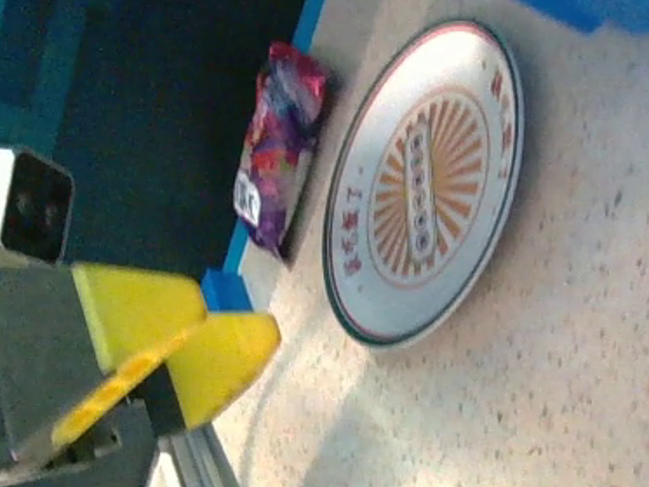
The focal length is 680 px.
Q1. Is pixel (x=427, y=393) in front of pixel (x=512, y=423), as seen from the camera?
A: No
B: Yes
A1. A

Q2. Let me know the depth of pixel (x=501, y=413).
A: 17.3 cm
B: 28.6 cm
A2. B

Q3. Along the viewing direction, how far away is pixel (x=157, y=169)?
A: 65.9 cm
B: 97.7 cm
C: 144.6 cm
A3. A

Q4. How much distance separates the camera from pixel (x=234, y=338)?
A: 97.9 cm
B: 55.9 cm
C: 171.3 cm
D: 32.0 cm
A4. D

Q5. From where this photo was taken, how far away is pixel (x=348, y=178)?
A: 23.1 cm
B: 44.3 cm
A5. B

